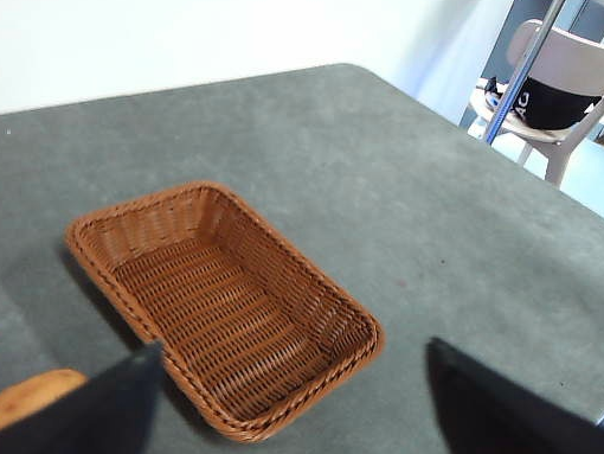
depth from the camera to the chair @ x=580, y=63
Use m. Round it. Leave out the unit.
1.68
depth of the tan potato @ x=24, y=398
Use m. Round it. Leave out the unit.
0.39
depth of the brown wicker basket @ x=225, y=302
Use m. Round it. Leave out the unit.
0.57
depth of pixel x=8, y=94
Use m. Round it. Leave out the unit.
0.74
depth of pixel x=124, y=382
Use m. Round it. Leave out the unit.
0.11
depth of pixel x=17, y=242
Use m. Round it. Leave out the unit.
0.58
